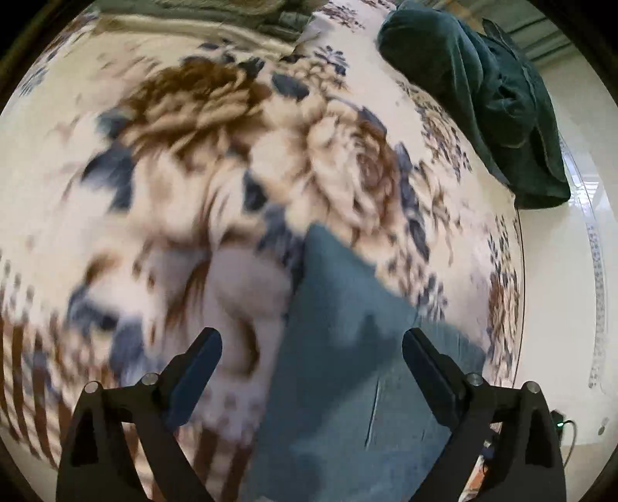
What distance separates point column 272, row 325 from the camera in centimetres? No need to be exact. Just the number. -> 16
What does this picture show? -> A two-fingered black gripper is held over a blue-grey cloth on a cream, brown and blue flowery fabric, with dark green cloth items near the top.
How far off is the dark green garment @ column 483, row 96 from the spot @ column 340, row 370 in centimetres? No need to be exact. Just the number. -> 60
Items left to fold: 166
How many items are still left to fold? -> There are 166 items left to fold.
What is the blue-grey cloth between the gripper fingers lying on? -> It is lying on a fabric with a floral pattern.
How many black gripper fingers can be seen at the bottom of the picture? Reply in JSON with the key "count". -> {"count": 2}
